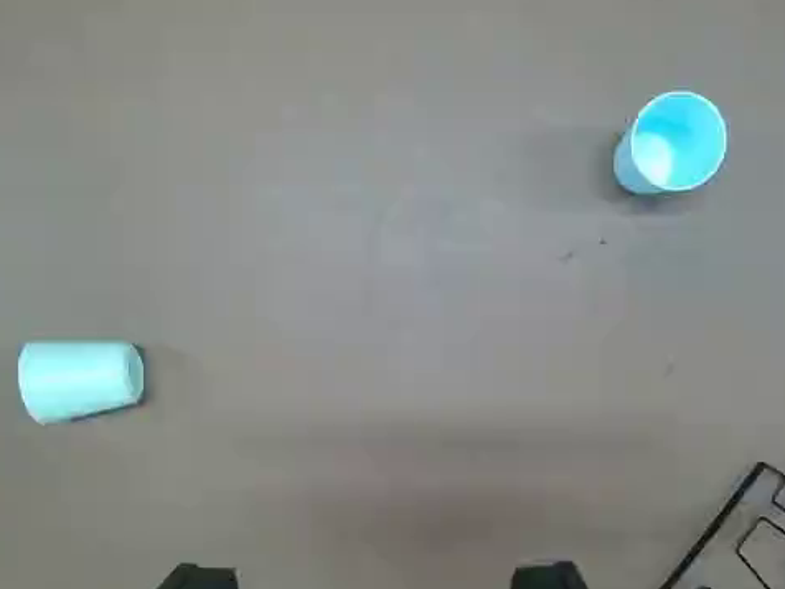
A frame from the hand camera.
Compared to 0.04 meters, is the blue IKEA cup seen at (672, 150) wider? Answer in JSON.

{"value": true}

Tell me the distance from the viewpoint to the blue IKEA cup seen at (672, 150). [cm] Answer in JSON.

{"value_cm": 56.1}

